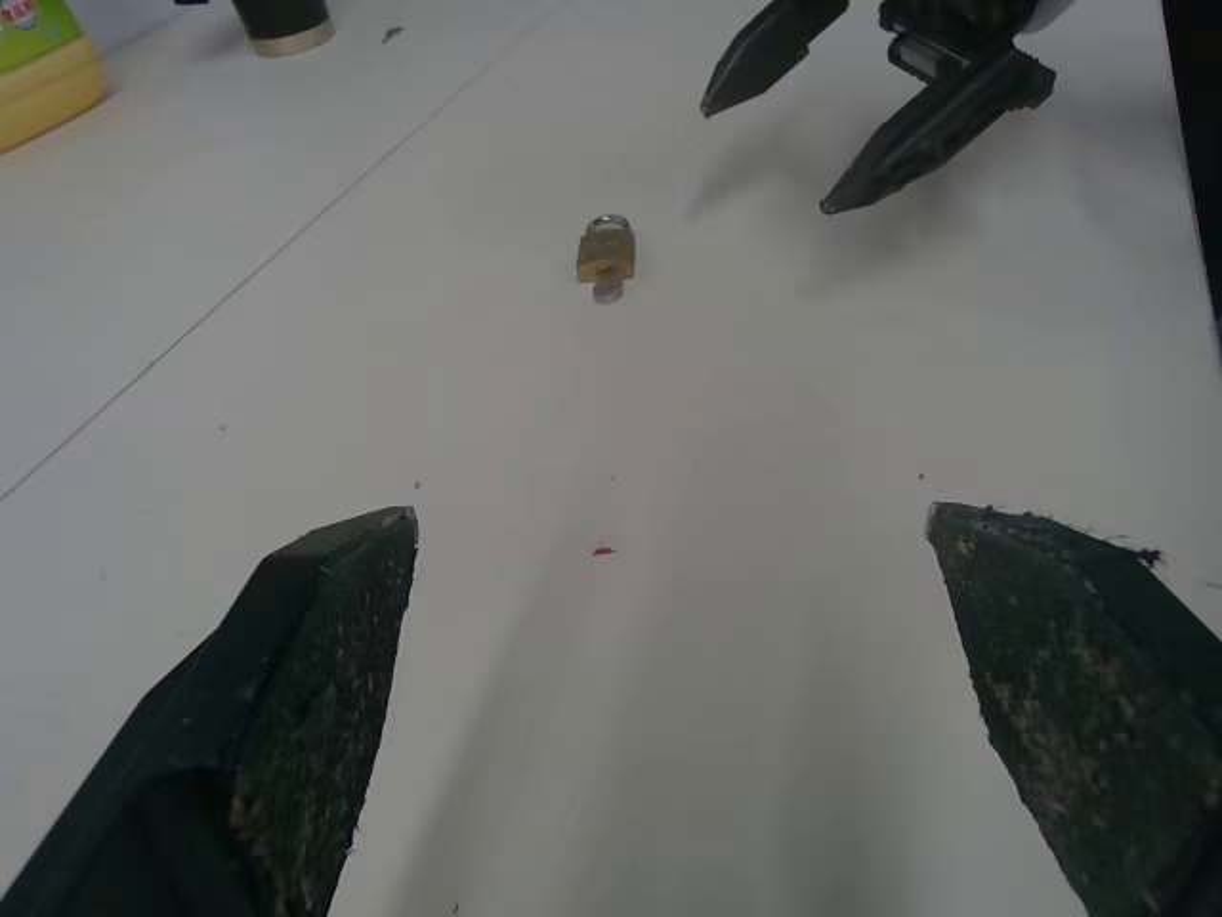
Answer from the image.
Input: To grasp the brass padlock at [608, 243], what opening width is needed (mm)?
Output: 23
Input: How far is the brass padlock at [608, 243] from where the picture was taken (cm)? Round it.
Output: 31
